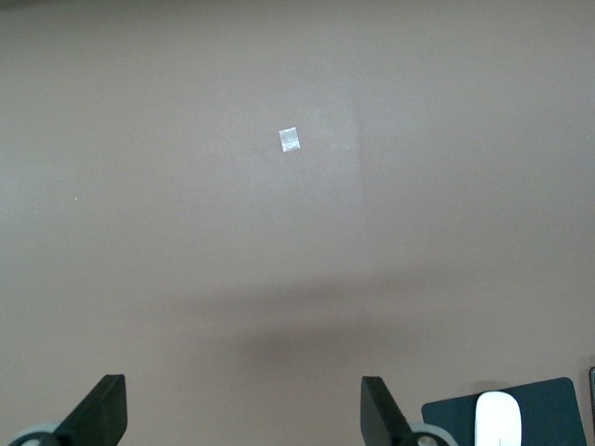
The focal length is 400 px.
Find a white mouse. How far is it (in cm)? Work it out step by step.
Location: (498, 420)
Endpoints: (475, 426), (521, 426)
Span in the image = 521 - 475 = 46 px
True span ~ 5.9 cm
Depth = focal length * true span / span in the image = 400 * 5.9 / 46 = 51.3 cm
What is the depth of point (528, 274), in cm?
53.5
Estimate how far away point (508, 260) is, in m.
0.537
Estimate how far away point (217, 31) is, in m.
0.548
